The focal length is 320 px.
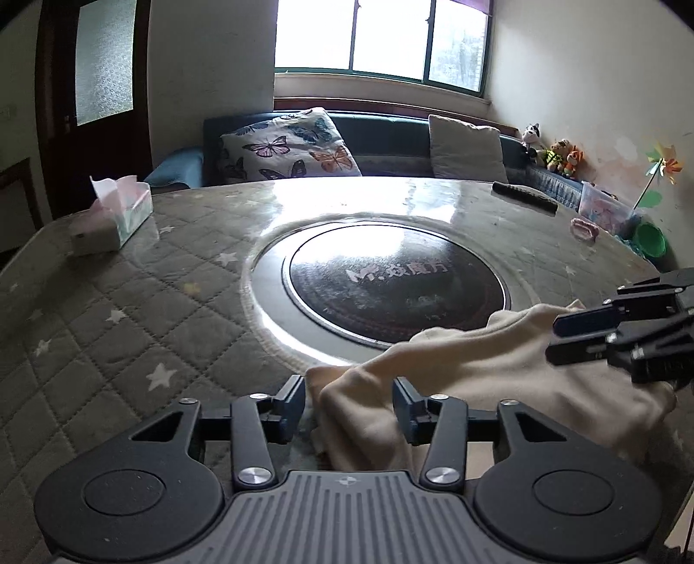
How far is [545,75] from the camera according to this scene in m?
1.736

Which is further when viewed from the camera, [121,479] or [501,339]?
[501,339]

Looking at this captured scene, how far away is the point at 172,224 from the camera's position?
38.9 centimetres

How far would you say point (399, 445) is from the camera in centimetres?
14.8

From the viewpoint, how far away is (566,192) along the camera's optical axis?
175.3 centimetres

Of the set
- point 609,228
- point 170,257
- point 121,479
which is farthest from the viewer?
point 609,228

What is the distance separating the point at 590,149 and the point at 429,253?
2.275 meters

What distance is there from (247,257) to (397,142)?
1802 mm

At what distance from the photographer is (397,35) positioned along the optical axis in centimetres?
202.5

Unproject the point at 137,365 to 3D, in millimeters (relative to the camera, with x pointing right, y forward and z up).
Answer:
(-156, 198, -44)

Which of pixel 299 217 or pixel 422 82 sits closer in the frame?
pixel 299 217

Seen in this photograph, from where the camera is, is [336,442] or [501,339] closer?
[336,442]

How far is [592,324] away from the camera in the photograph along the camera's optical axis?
207 millimetres

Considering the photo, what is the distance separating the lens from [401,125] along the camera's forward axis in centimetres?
175.3

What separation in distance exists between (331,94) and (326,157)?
1.099m

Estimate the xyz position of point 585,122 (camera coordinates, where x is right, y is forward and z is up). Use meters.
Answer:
(1.684, 1.563, 1.309)

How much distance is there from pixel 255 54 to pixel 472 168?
1.526m

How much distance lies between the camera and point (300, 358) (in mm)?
223

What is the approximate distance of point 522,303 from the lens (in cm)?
29.8

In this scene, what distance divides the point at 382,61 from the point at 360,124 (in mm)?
1135

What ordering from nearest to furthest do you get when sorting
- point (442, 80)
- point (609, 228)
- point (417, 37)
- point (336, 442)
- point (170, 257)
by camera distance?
point (336, 442) → point (170, 257) → point (609, 228) → point (417, 37) → point (442, 80)

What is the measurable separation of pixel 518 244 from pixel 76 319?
55.0 cm

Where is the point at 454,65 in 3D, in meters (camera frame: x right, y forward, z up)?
(0.973, 2.283, 2.238)
